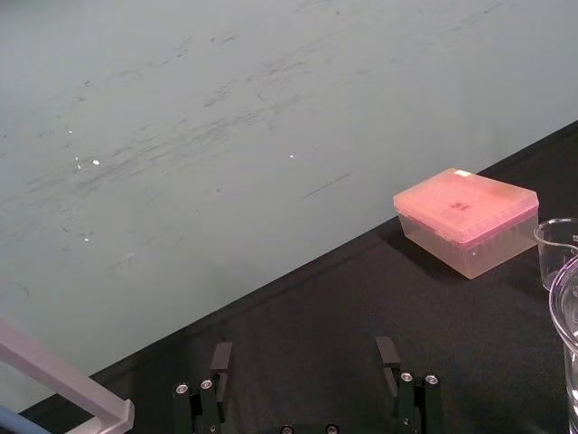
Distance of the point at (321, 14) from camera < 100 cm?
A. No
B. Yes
B
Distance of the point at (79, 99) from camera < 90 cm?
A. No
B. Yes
B
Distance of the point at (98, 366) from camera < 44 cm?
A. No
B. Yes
A
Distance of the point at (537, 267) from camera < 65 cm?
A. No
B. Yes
B
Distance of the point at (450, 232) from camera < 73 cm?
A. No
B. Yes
B
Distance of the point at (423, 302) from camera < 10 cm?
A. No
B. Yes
A
